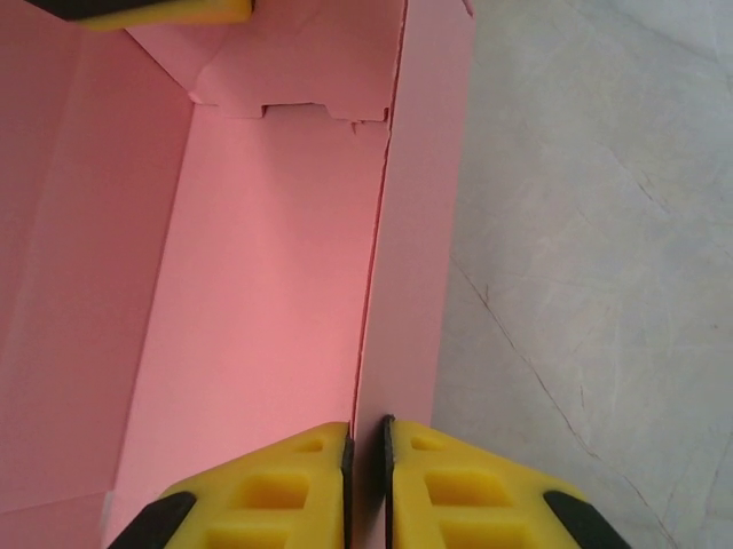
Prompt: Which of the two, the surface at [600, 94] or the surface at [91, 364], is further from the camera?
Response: surface at [600, 94]

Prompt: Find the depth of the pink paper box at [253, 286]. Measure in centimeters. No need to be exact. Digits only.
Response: 15

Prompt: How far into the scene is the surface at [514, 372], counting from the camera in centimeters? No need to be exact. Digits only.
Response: 16

